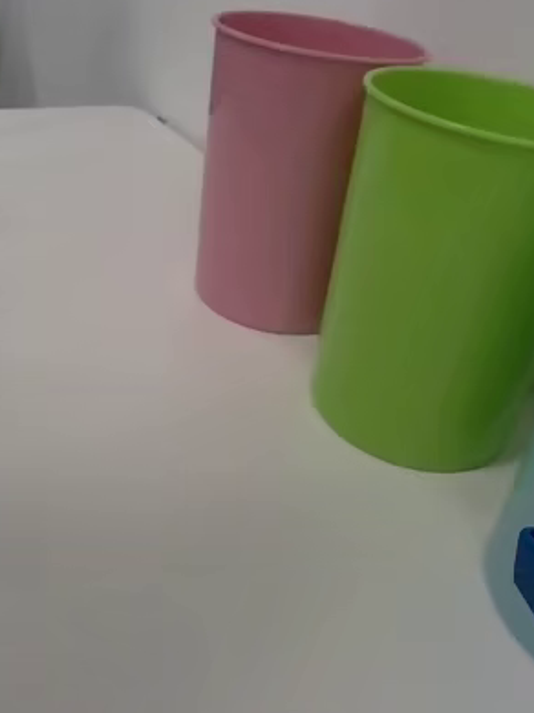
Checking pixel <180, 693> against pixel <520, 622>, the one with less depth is pixel <180, 693>.
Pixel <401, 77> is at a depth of 473 mm.
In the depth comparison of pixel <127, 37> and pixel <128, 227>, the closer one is pixel <128, 227>.
